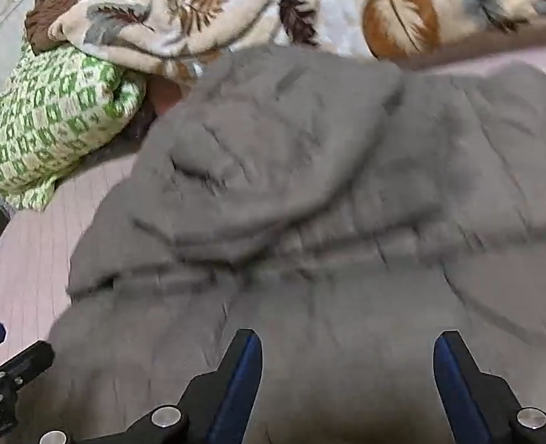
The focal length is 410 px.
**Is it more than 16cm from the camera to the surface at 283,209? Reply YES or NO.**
YES

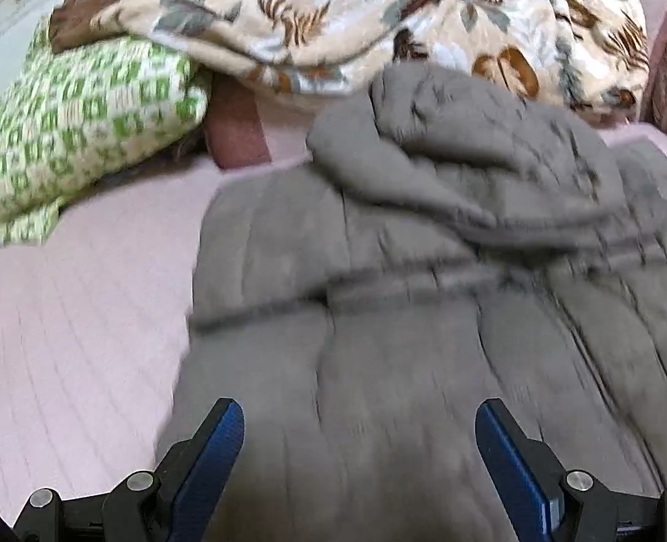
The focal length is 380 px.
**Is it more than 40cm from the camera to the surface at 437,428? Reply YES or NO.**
NO

